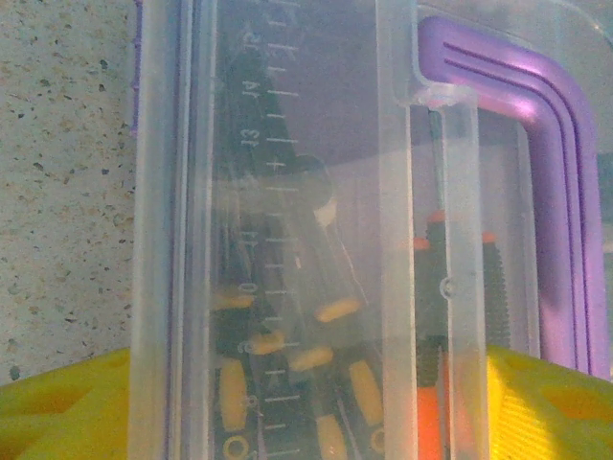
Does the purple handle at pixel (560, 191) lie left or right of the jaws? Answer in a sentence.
To line up with the purple handle at pixel (560, 191), the gripper must shift right.

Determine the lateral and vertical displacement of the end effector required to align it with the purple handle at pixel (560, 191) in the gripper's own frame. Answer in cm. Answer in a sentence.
In the gripper frame, pointing the fingers straight at the purple handle at pixel (560, 191) calls for a shift of 9 cm right and 2 cm up.

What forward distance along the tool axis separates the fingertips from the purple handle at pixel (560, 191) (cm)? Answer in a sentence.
For the fingertips to be even with the purple handle at pixel (560, 191), the arm must advance 6 cm.

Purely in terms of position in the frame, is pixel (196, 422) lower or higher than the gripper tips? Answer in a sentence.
In the frame, pixel (196, 422) appears lower than the gripper tips.

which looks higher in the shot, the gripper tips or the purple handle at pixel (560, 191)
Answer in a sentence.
In the shot, the purple handle at pixel (560, 191) appears higher than the gripper tips.

